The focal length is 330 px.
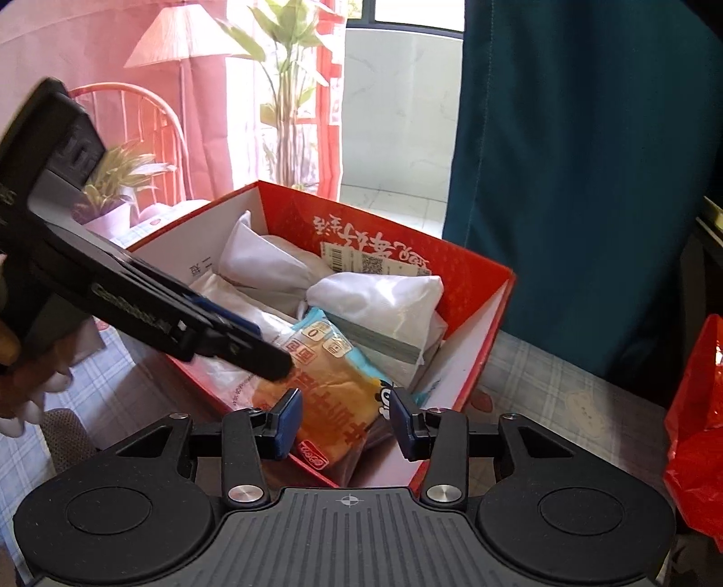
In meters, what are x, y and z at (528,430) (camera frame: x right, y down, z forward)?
(0.049, 0.031, 0.077)

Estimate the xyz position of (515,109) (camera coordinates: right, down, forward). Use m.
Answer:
(0.172, -0.208, 0.261)

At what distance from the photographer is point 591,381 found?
337 mm

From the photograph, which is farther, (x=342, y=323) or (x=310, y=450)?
(x=342, y=323)

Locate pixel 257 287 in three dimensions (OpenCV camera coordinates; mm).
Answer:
(-83, -27, 313)

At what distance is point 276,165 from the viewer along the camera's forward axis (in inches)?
31.79

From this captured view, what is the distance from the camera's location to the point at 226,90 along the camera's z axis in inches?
22.45

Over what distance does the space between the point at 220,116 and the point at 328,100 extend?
0.354 m

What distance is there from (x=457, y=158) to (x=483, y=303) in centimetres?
17.0

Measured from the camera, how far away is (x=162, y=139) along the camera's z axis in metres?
0.526

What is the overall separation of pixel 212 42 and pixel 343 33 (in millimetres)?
422

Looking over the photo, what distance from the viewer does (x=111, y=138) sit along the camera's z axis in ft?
1.421

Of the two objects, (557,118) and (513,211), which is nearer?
(557,118)

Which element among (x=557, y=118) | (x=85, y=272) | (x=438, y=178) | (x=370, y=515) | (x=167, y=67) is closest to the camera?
(x=370, y=515)

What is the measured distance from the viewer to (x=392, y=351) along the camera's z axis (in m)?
0.237

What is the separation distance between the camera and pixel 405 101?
1.580 metres

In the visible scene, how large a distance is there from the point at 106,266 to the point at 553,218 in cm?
37.7

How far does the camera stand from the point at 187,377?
171mm

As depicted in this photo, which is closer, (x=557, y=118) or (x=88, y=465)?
(x=88, y=465)

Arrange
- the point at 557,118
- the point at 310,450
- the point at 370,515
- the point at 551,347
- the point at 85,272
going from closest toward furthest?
the point at 370,515 < the point at 85,272 < the point at 310,450 < the point at 557,118 < the point at 551,347

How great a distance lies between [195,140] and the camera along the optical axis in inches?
23.09

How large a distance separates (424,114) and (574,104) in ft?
5.496

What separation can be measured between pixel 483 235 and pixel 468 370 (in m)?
0.237
